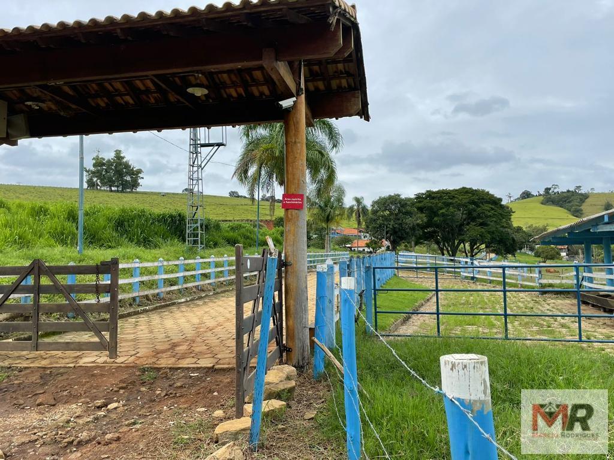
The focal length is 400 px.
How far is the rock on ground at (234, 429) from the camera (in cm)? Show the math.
Edges: (213, 434), (251, 425)
Actual size ≈ 31.2 cm
Size in pixels = √((251 − 213)² + (434 − 425)²) = 39 px
Depth = focal length × actual size / size in pixels = 400 × 31.2 / 39 = 320.0 cm
